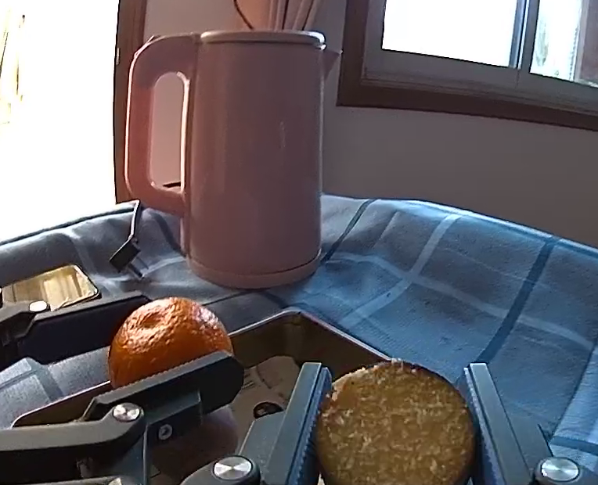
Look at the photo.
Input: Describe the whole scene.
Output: A pink kettle stands on a surface covered with a blue and grey checked cloth, with a window and a bright opening behind it. In front are an orange citrus fruit and a tray with raised edges. Dark gripper jaws are at the bottom of the view, with a round, golden-brown piece of food between two of them.
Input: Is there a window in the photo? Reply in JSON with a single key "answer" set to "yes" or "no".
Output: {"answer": "yes"}
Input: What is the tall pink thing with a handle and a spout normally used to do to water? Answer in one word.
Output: Boil
Input: How far would I have to move to get from the small round cake at <395, 446> to the spot at pixel <121, 461> in a straight line?
Output: 6.6 cm
Input: what depth is the small round cake at <395, 446> at
Output: 8.7 cm
